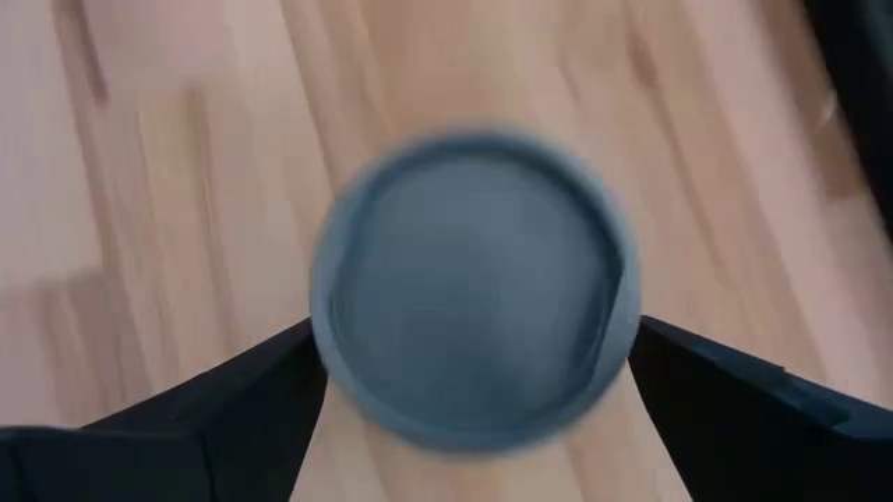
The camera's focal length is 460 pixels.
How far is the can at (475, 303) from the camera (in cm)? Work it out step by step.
True span ≈ 6.3 cm
Edges: (475, 131), (475, 452)
Span in pixels = 452 - 131 = 321 px
Distance = focal length · true span / span in pixels = 460 · 6.3 / 321 = 9.0 cm
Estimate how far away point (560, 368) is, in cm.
9.2
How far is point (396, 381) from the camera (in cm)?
9.0
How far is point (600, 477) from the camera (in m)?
0.144
